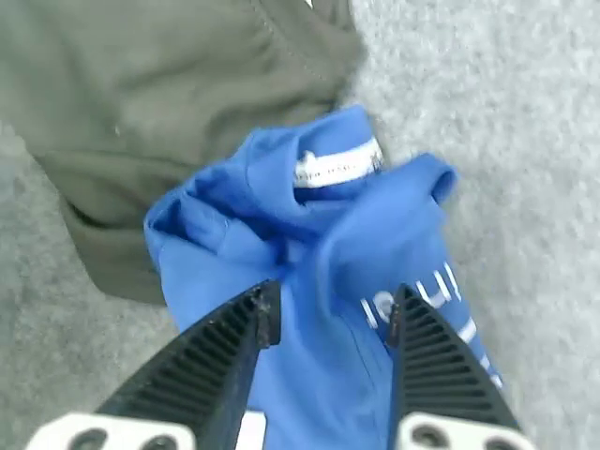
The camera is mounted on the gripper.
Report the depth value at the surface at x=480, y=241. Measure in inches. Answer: 8.4 inches from the camera.
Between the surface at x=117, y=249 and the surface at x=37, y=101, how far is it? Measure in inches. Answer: It's about 2.6 inches.
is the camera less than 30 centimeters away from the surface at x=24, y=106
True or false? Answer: true
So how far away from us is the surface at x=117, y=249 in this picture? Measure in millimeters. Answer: Roughly 184 millimeters.
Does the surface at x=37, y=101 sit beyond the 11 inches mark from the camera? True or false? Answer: false
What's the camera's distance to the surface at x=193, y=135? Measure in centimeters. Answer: That's 18.1 centimeters.
